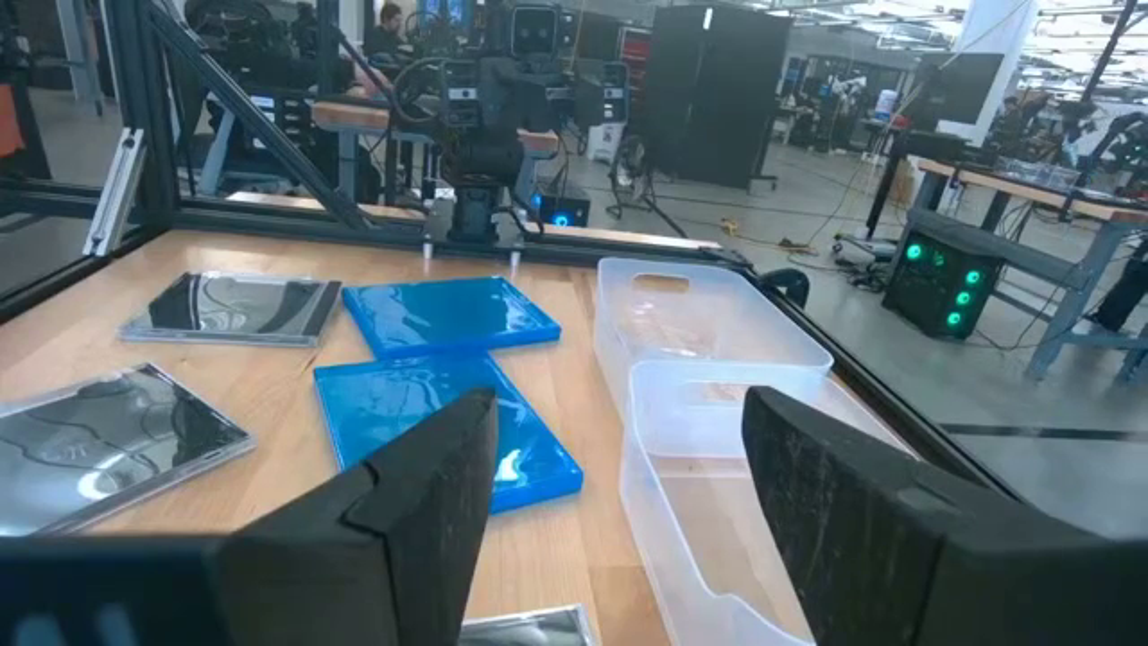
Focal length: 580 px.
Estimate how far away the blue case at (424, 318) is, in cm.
53.6
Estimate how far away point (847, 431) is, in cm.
8.5
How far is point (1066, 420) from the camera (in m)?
2.525
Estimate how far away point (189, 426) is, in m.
0.357
